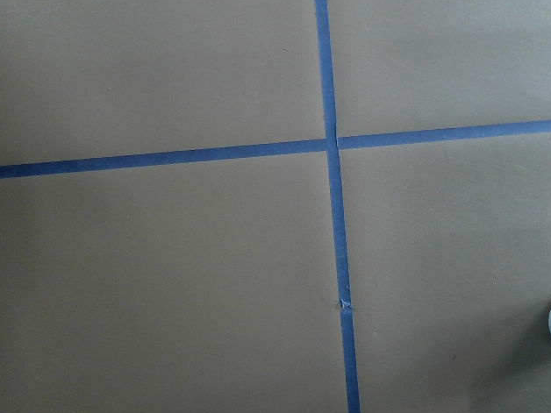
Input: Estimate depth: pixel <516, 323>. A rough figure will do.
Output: 14 in
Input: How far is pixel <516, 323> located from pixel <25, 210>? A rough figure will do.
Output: 16 in
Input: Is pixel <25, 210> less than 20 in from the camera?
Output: yes
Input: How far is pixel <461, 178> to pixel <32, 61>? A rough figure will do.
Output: 14 in
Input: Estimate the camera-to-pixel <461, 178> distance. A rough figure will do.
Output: 13 in
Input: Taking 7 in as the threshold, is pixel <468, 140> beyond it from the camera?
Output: yes
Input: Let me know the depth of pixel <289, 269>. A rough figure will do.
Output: 13 in
